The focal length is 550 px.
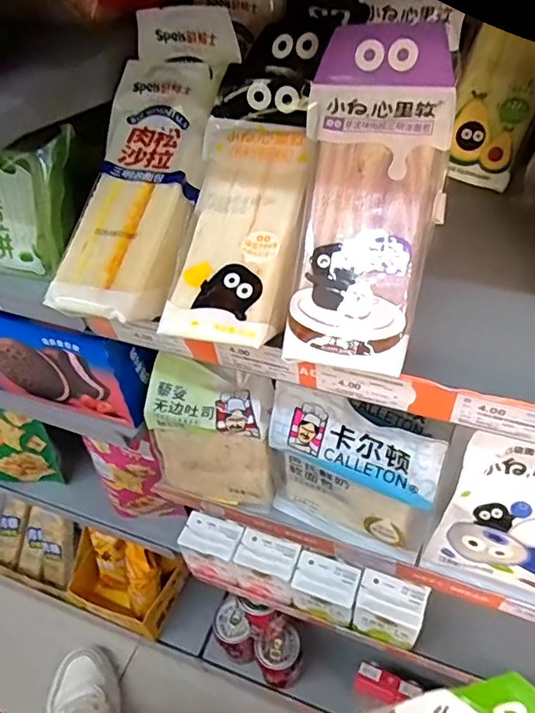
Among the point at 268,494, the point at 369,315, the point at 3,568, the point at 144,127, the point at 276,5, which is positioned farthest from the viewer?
the point at 3,568

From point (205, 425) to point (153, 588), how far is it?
0.424m

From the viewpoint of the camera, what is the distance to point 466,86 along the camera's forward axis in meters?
0.421

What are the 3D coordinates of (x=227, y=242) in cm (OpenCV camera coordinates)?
(-2.2, -6.3, 30.4)

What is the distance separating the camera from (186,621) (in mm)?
833

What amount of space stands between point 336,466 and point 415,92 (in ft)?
0.862

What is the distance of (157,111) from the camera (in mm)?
349

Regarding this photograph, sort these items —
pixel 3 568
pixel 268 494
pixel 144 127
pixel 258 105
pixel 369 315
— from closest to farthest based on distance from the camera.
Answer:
pixel 369 315
pixel 258 105
pixel 144 127
pixel 268 494
pixel 3 568

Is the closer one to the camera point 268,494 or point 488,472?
point 488,472

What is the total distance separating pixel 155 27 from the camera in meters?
0.340

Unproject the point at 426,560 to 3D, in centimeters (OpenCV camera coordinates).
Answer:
(13.0, 16.7, 44.7)

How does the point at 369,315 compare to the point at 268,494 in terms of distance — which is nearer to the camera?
the point at 369,315

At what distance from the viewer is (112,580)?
83.7cm

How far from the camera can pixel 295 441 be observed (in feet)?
1.405

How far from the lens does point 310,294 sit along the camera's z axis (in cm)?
28.5

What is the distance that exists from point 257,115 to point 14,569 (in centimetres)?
83.3

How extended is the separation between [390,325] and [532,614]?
296 mm

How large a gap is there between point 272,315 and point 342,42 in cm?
14.2

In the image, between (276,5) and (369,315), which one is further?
(276,5)

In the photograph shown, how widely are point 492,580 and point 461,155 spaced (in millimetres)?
331

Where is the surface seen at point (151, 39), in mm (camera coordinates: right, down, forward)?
(-73, -200, 344)

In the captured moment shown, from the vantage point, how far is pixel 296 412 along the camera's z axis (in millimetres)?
422

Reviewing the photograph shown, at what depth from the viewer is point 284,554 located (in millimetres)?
584
